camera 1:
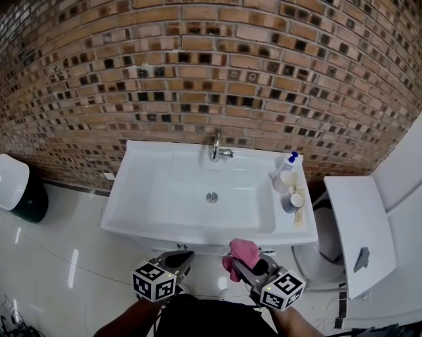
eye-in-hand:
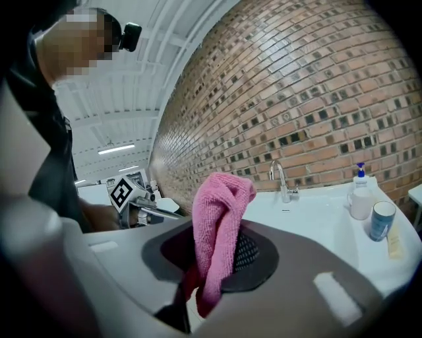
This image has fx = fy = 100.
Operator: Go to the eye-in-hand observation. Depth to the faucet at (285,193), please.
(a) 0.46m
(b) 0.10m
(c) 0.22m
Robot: (a)
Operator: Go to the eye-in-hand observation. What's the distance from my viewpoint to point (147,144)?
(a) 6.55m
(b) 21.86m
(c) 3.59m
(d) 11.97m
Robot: (c)
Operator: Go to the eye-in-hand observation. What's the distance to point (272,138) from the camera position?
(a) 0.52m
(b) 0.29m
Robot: (a)
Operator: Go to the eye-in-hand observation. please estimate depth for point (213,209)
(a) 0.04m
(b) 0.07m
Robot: (b)
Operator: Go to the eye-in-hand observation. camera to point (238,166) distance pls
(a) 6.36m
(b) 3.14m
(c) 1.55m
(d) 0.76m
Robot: (d)
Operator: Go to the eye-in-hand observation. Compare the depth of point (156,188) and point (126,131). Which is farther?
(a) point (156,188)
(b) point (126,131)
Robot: (a)
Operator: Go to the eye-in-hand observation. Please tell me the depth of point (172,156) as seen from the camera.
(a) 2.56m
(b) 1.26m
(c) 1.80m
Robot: (c)
